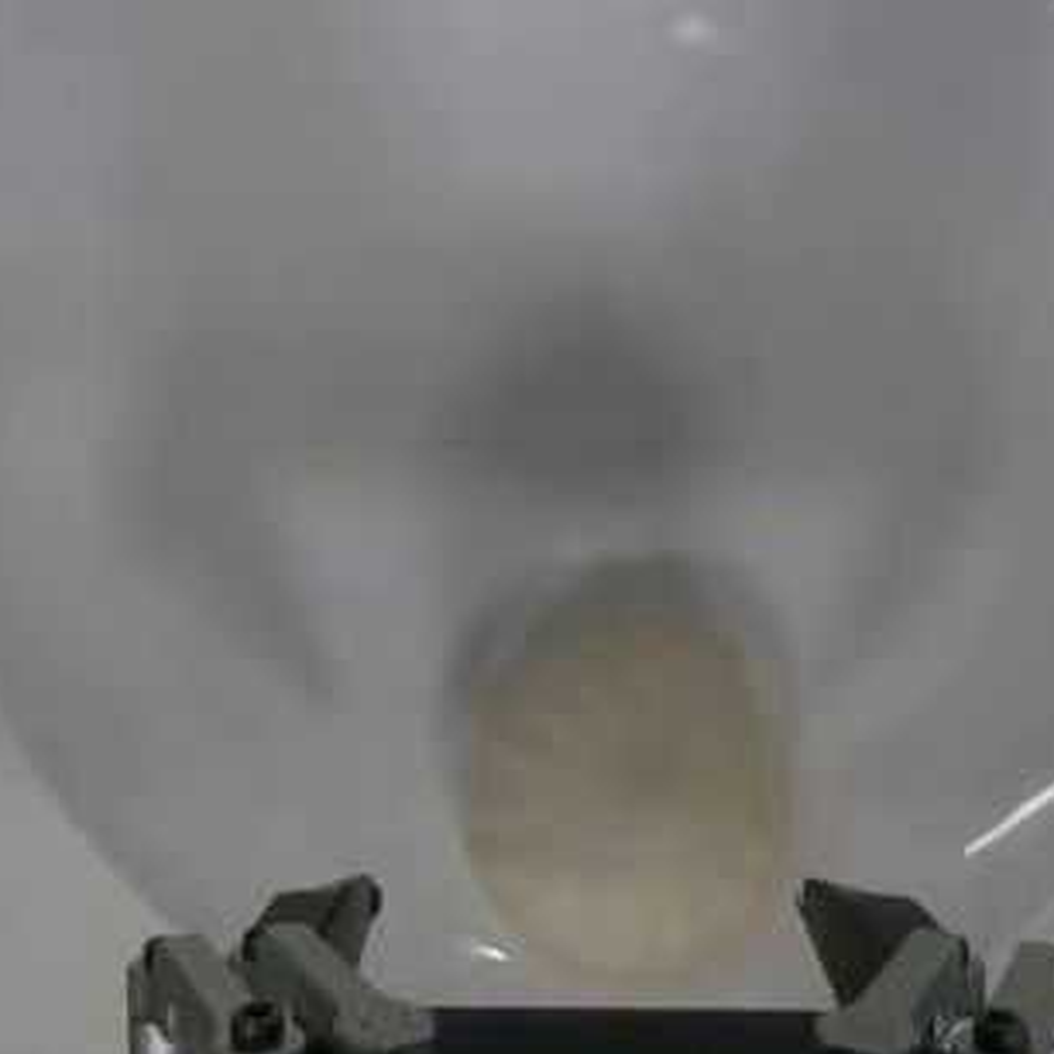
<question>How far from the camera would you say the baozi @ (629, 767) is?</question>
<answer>28.2 centimeters.</answer>
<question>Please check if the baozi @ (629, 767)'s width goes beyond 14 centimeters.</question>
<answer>No.</answer>
